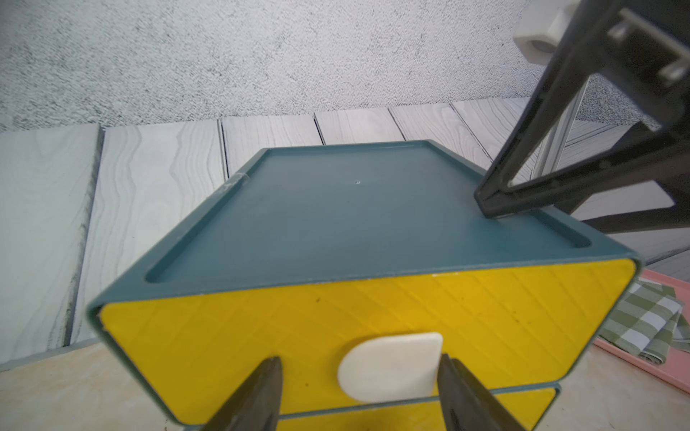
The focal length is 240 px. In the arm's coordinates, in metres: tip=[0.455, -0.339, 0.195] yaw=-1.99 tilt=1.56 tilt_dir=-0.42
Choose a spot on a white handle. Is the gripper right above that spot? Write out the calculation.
White handle: at (390, 367)
Going straight down, the gripper lands at: (353, 364)
Error right in the image ~ 0.013 m
Error up in the image ~ -0.003 m
Image right, in the arm's axes = (cos(yaw), sin(yaw)) = (cos(-1.99), sin(-1.99)) = (-0.407, -0.913)
Image up, in the arm's axes = (-sin(yaw), cos(yaw)) = (0.913, -0.407)
Move = error right * image right + error up * image up = 0.013 * (-0.407, -0.913) + (-0.003) * (0.913, -0.407) = (-0.008, -0.011) m
Target = tip + move = (0.455, -0.339) + (-0.008, -0.011) = (0.447, -0.350) m
Distance to move = sqrt((-0.008)**2 + (-0.011)**2) = 0.014 m
Lined up (within 0.02 m)? 0.014 < 0.02, so yes
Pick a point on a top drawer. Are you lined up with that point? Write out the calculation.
Top drawer: at (336, 316)
Going straight down, the gripper lands at: (353, 364)
Error right in the image ~ -0.006 m
Error up in the image ~ -0.001 m
Image right, in the arm's axes = (cos(yaw), sin(yaw)) = (cos(-1.99), sin(-1.99)) = (-0.407, -0.913)
Image up, in the arm's axes = (-sin(yaw), cos(yaw)) = (0.913, -0.407)
Move = error right * image right + error up * image up = -0.006 * (-0.407, -0.913) + (-0.001) * (0.913, -0.407) = (0.002, 0.006) m
Target = tip + move = (0.455, -0.339) + (0.002, 0.006) = (0.457, -0.333) m
Distance to move = sqrt(0.002**2 + 0.006**2) = 0.006 m
Lined up (within 0.02 m)? 0.006 < 0.02, so yes
